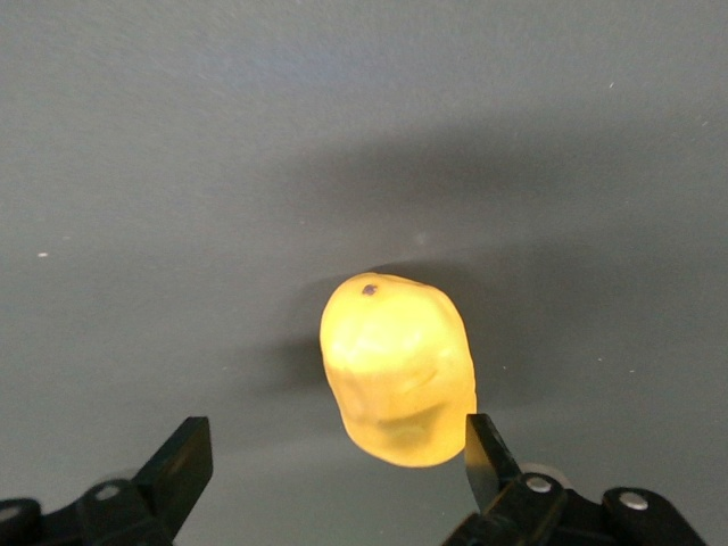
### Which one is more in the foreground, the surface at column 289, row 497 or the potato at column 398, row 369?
the potato at column 398, row 369

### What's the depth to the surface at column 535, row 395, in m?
0.229 meters

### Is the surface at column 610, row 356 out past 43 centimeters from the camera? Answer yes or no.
no

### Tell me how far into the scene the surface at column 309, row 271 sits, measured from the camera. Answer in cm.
19.5 centimeters

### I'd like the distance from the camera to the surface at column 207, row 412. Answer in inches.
9.1 inches

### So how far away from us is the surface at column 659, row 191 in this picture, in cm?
18.2 centimeters

